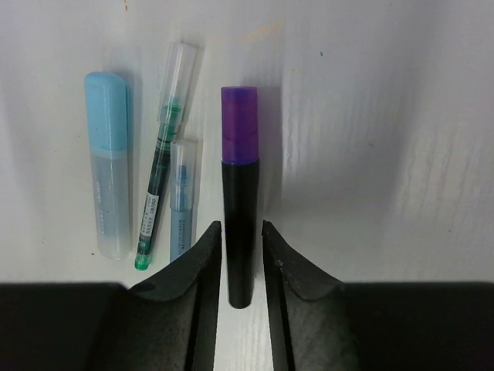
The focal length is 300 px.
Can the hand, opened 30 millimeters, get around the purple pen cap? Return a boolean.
true

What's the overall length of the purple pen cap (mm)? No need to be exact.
33 millimeters

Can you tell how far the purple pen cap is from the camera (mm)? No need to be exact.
129 millimeters

